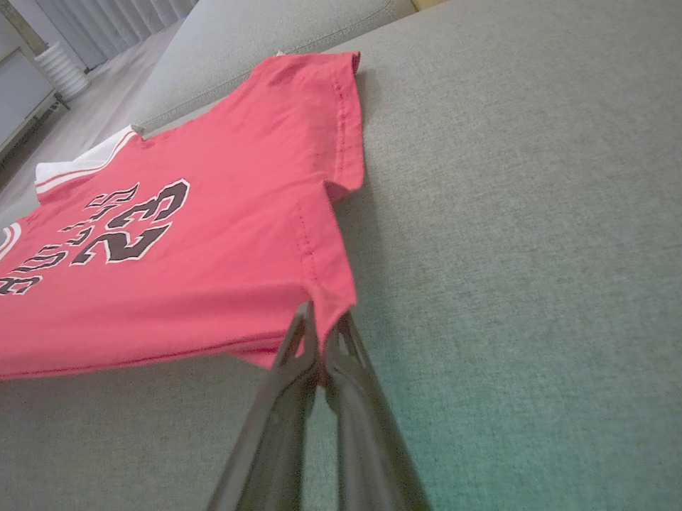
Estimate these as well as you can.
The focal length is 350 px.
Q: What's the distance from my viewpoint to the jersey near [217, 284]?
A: About 15.7 cm from the camera.
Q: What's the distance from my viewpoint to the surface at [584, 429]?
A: About 12.1 cm from the camera.
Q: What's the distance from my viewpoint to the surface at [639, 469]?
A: About 11.1 cm from the camera.
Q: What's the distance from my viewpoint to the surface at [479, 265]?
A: About 16.6 cm from the camera.
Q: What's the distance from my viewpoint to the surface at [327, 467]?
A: About 14.0 cm from the camera.
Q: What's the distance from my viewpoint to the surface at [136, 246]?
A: About 22.7 cm from the camera.
